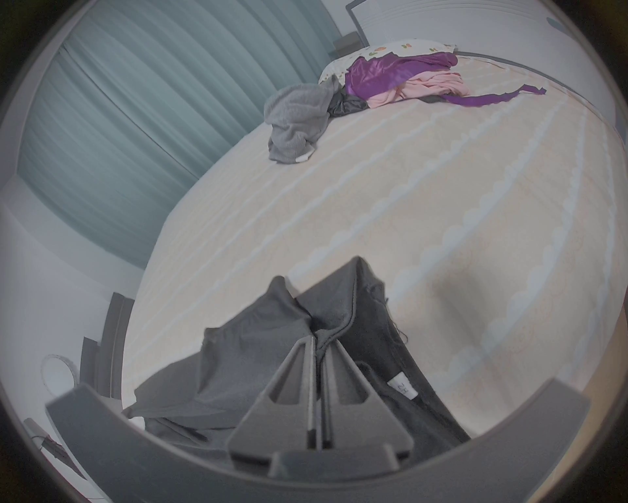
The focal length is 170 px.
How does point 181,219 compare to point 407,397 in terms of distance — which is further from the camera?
point 181,219

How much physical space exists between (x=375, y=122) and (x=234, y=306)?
1.289 ft

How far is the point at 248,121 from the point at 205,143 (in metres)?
0.374

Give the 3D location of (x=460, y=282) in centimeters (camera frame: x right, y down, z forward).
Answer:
(11.2, 2.4, 10.3)

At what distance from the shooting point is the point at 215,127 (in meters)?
0.973

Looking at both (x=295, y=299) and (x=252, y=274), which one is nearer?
(x=295, y=299)

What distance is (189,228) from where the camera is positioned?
0.494 metres

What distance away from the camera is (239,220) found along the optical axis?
315 mm

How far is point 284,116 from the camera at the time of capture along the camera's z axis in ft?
0.931

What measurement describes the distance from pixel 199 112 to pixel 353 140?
132.4 cm

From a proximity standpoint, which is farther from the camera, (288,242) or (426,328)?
(288,242)

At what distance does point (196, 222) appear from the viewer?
48.4cm

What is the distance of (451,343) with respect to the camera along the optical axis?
88 mm

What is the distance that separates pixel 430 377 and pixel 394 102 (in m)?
0.462

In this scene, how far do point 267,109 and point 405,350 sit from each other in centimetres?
49.5

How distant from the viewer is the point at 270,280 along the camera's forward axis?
0.199 meters

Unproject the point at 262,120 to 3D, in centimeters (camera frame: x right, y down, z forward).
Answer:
(-38.6, -98.5, 105.1)

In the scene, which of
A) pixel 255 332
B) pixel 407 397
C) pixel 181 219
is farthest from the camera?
pixel 181 219

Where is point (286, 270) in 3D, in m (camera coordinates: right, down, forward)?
(-0.032, 0.022, 0.195)

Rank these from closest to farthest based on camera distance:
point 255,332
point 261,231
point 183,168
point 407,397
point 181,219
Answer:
point 407,397
point 255,332
point 261,231
point 181,219
point 183,168

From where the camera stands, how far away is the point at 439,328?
9.7 centimetres

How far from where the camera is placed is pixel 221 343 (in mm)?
176

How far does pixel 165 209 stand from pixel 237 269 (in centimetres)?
174.5
